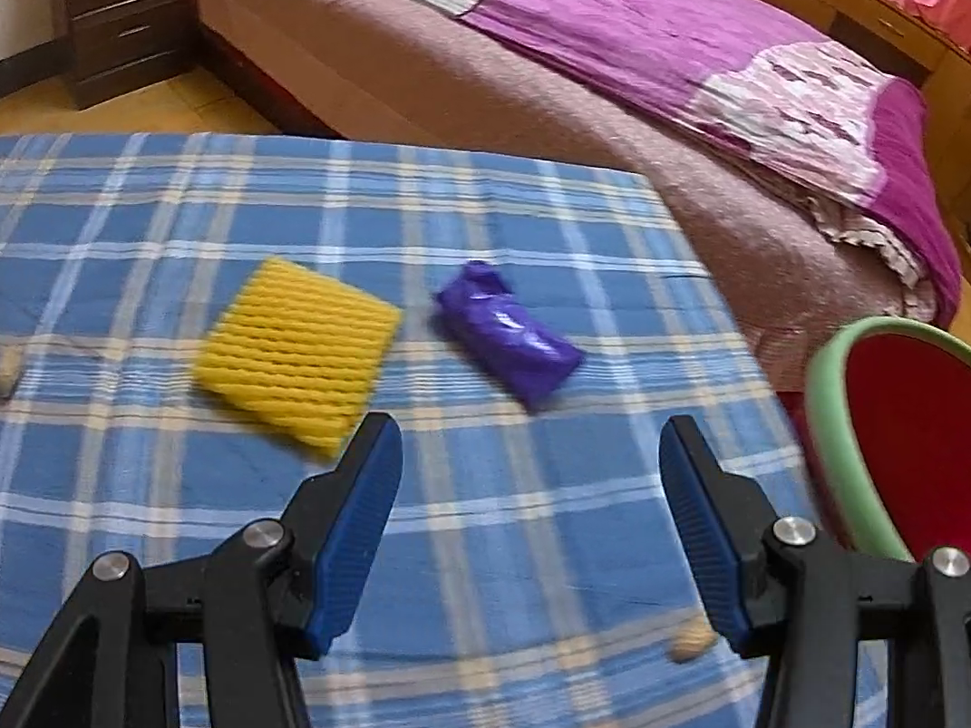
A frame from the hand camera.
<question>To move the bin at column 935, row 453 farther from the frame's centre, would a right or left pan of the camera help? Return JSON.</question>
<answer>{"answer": "left"}</answer>
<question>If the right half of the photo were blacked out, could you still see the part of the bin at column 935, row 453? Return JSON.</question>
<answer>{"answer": "no"}</answer>
